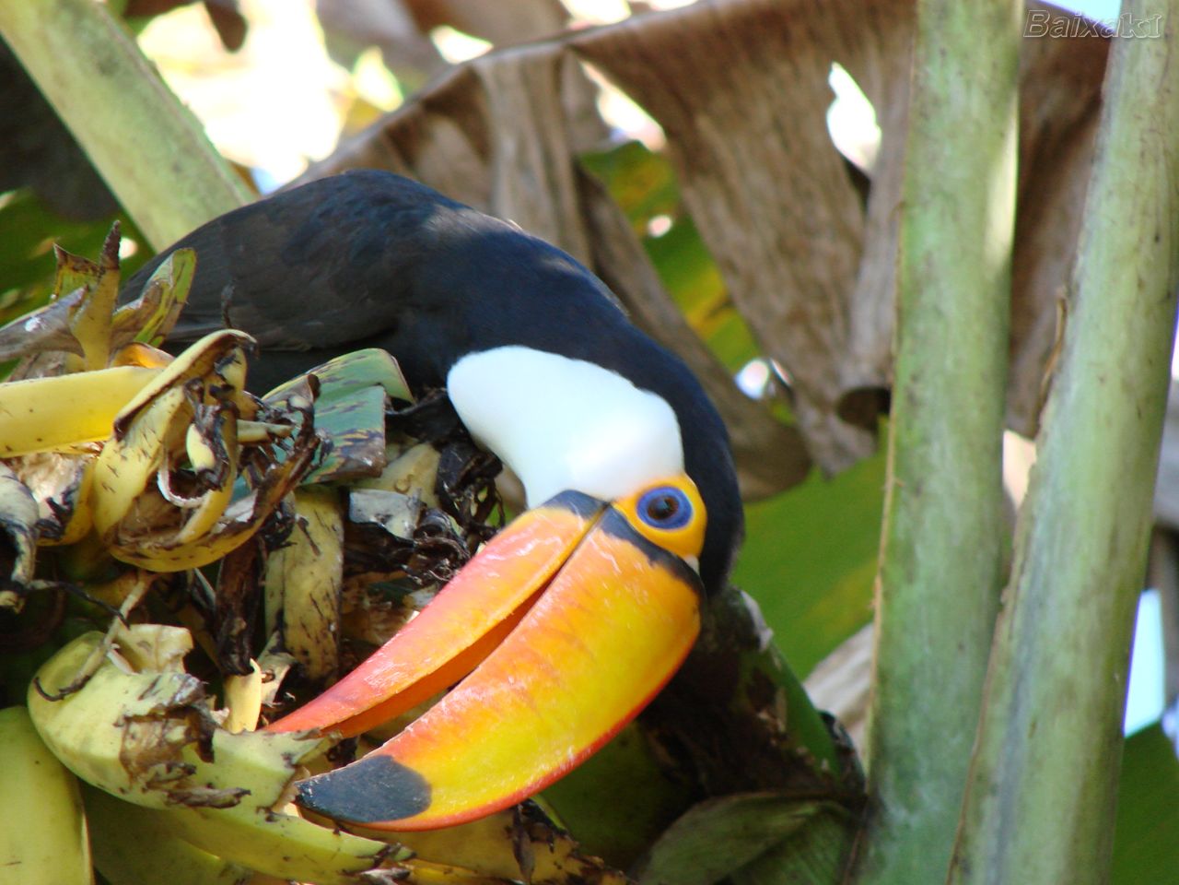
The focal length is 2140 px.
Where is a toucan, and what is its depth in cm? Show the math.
Pixel: (547, 425)
Edge pixels: (387, 175), (585, 755)
Apparent size = sqrt((585 - 387)**2 + (755 - 175)**2) = 613 px
Actual size ~ 24.7 cm
Distance = focal length * actual size / apparent size = 2140 * 24.7 / 613 = 86.2 cm
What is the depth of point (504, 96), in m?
1.026
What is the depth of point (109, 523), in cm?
64.6
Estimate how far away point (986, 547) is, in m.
0.817
